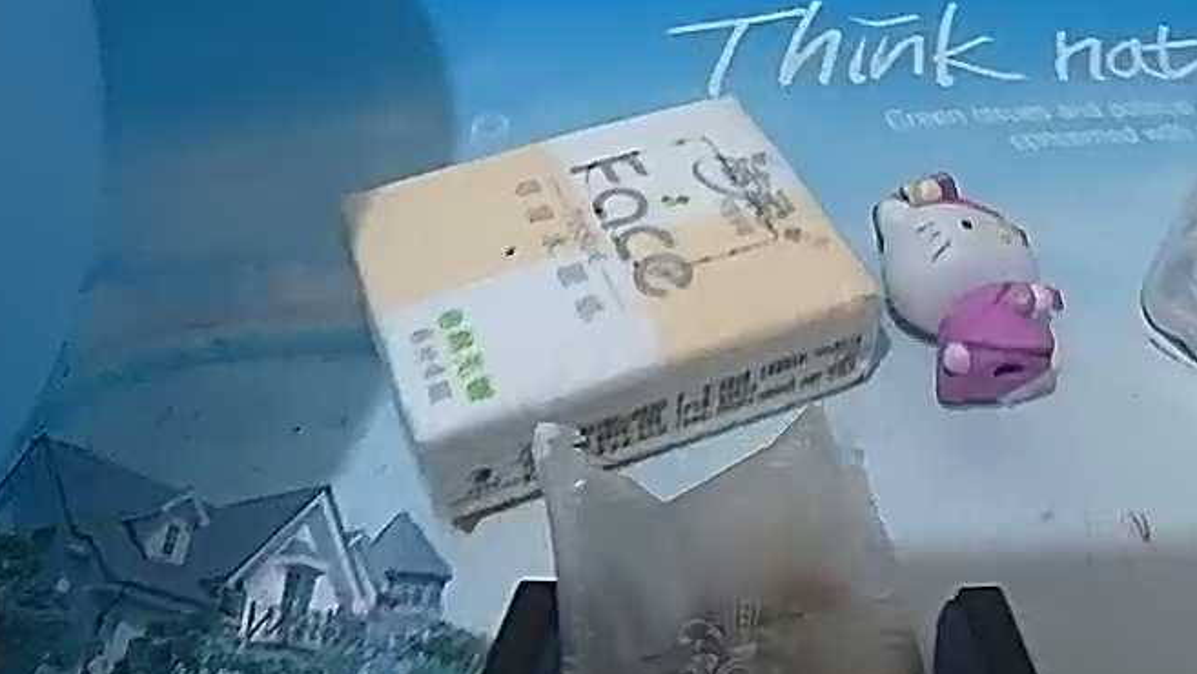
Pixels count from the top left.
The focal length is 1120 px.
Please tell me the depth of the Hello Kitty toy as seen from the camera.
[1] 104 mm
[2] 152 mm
2
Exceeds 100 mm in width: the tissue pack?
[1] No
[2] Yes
1
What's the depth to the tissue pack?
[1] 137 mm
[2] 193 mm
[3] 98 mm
1
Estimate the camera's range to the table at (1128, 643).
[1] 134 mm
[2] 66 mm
1
